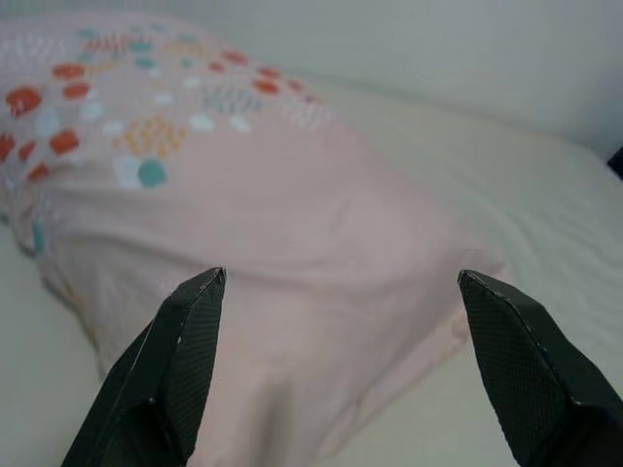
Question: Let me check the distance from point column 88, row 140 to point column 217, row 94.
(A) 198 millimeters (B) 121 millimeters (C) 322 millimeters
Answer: B

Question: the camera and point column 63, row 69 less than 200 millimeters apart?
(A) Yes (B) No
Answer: B

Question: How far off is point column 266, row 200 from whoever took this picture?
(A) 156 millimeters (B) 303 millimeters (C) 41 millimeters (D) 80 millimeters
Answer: B

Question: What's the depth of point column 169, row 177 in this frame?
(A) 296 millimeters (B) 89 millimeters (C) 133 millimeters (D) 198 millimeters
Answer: A

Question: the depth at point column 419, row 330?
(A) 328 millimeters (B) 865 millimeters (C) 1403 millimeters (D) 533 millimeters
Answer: A

